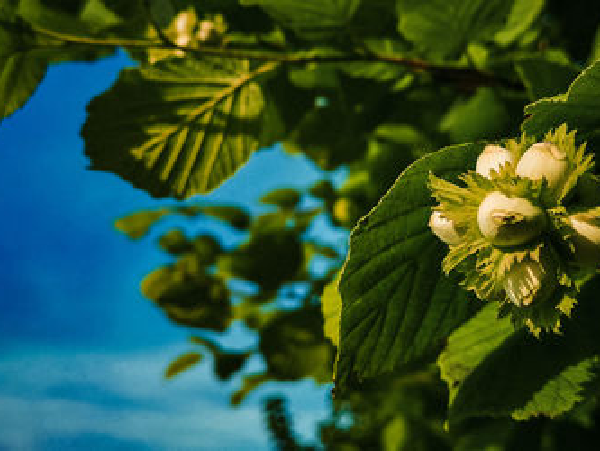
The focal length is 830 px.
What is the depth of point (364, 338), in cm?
22.4
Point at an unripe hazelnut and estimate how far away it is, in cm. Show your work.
Position in the image: (509, 219)
Edge pixels: (478, 213), (545, 224)
Size in the image = √((545 − 478)² + (224 − 213)²) = 68 px
Actual size ≈ 1.5 cm
Distance from the camera = focal length × actual size / size in the image = 830 × 1.5 / 68 = 18.3 cm
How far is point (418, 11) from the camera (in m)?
0.312
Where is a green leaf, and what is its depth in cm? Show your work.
Position in the image: (400, 276)
Edge pixels: (372, 376), (438, 150)
Size in the image = √((438 − 372)² + (376 − 150)²) = 235 px
Actual size ≈ 6.3 cm
Distance from the camera = focal length × actual size / size in the image = 830 × 6.3 / 235 = 22.3 cm
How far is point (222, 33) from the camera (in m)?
0.320
